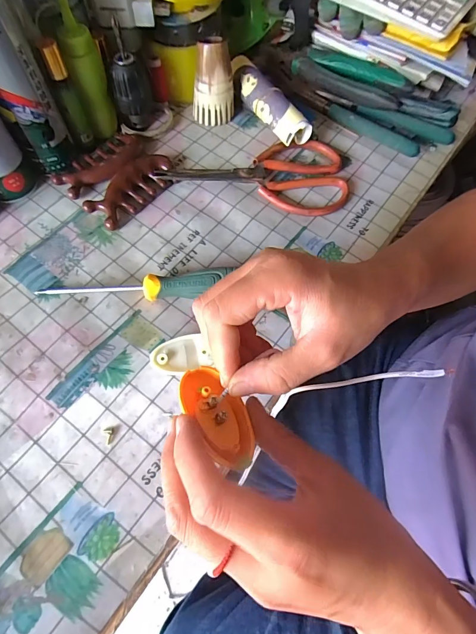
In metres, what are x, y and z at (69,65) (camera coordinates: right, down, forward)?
(-0.157, -0.235, 0.317)

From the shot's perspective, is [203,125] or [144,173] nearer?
[144,173]

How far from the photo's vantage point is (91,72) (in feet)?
1.090

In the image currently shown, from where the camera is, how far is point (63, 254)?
0.327 metres

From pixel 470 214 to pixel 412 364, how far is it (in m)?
0.165

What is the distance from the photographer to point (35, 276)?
0.314 m

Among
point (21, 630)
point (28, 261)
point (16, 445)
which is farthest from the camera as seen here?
point (28, 261)

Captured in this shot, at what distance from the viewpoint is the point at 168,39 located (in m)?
0.370

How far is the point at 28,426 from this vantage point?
0.850ft

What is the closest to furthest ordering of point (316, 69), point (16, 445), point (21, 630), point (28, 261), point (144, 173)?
1. point (21, 630)
2. point (16, 445)
3. point (28, 261)
4. point (144, 173)
5. point (316, 69)

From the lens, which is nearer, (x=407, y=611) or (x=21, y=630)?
(x=407, y=611)

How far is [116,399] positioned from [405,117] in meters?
0.445

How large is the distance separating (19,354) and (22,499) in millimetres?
110

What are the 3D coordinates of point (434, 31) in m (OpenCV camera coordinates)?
(0.216, -0.313, 0.372)

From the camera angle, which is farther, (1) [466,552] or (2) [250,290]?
(1) [466,552]

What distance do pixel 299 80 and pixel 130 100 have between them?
0.213m

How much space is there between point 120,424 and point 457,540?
0.289m

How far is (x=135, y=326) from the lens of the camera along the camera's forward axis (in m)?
0.296

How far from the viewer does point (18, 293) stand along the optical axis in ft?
1.004

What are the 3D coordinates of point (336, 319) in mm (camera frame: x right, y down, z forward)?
(51, 1, 175)

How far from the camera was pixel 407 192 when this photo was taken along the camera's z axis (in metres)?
0.377

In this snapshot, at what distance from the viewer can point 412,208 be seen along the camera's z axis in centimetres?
36.8

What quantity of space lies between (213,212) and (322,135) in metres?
0.179
